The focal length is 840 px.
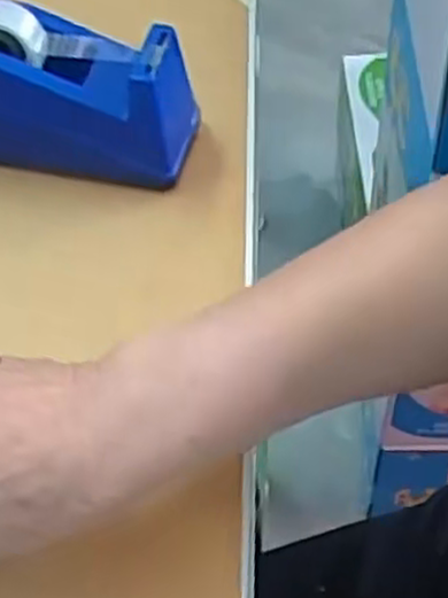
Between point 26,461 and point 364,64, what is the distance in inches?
39.19

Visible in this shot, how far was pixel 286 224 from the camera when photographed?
1.29 meters

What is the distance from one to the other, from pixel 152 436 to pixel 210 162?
0.24m

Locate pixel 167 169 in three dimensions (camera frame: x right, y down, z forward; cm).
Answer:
(-3.1, -6.8, 48.1)

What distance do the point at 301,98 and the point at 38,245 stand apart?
3.257 ft

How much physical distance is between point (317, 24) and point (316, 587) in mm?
1251

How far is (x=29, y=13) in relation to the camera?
471 mm

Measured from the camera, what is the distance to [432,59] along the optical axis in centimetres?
55.7

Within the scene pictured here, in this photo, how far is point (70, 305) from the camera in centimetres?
47.0

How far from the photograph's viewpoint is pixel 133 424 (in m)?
0.30

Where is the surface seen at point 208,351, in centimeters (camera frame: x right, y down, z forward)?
(-0.6, 2.1, 31.8)

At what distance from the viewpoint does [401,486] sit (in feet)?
2.96

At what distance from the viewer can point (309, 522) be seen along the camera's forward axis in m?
1.01

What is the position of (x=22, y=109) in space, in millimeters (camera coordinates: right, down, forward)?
(-108, -99, 481)

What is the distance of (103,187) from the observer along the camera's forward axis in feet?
1.65

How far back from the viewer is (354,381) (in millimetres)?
346

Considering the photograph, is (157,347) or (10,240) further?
(10,240)

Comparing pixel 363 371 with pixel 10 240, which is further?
pixel 10 240

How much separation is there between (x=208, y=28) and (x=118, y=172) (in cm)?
17.0

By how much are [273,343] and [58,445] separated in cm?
9.1
